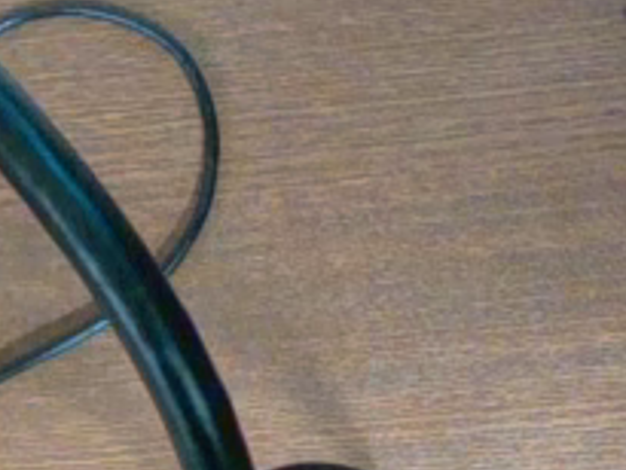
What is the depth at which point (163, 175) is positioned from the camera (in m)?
0.406

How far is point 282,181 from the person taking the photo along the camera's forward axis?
406 mm

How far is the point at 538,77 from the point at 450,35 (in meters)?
0.040

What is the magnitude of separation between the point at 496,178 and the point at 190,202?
12.4 cm

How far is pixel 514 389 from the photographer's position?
39.1 cm

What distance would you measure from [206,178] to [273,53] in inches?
2.37

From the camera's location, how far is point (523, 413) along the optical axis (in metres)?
0.390

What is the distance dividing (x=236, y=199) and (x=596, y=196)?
145mm

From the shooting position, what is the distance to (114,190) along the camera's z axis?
40.5 cm

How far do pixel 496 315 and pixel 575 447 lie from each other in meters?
0.059

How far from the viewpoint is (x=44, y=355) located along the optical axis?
392mm

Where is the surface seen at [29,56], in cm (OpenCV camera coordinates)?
(-12.0, -7.5, 41.5)

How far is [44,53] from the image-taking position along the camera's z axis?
415 millimetres

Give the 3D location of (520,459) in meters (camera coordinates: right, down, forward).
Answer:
(0.080, 0.087, 0.387)

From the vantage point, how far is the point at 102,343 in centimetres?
39.3

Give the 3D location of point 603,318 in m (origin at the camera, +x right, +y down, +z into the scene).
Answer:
(0.114, 0.033, 0.397)

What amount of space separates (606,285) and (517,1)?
0.123 m

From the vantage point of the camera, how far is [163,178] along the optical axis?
15.98 inches
